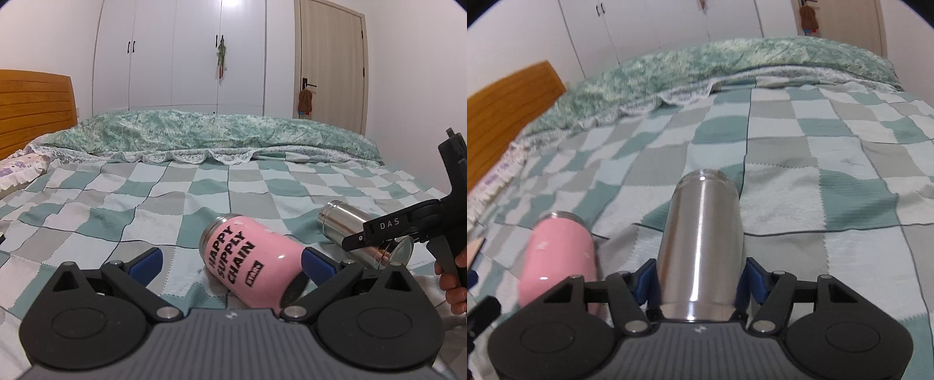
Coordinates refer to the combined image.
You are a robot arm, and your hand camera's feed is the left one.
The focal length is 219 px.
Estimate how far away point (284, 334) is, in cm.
5.1
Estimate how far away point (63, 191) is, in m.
0.46
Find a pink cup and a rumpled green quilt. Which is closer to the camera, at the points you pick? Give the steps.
Pink cup: at (250, 263), depth ≈ 19.2 cm
Rumpled green quilt: at (203, 134), depth ≈ 89.9 cm
Compare the depths: 19.2 < 89.9
Closer: pink cup
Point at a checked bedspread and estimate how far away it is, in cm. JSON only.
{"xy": [175, 199], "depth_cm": 46.8}
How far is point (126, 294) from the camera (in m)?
0.07
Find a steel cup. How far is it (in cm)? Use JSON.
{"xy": [344, 228], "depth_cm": 28.3}
